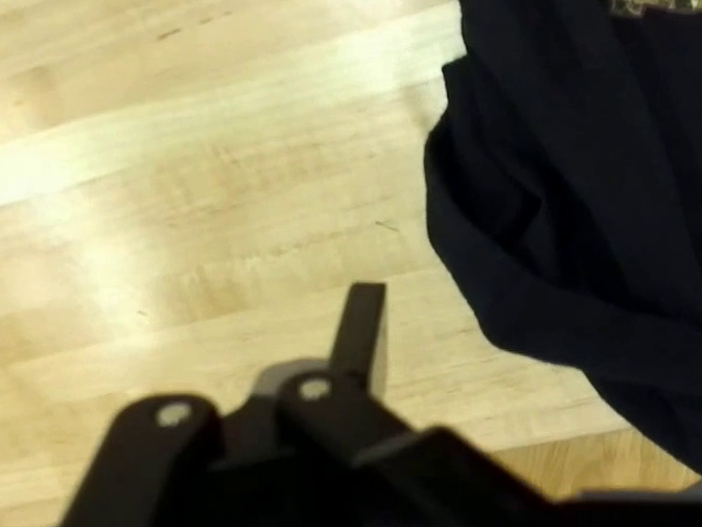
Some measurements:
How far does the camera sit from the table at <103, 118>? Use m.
0.363
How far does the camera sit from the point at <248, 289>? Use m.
0.378
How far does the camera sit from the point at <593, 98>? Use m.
0.272
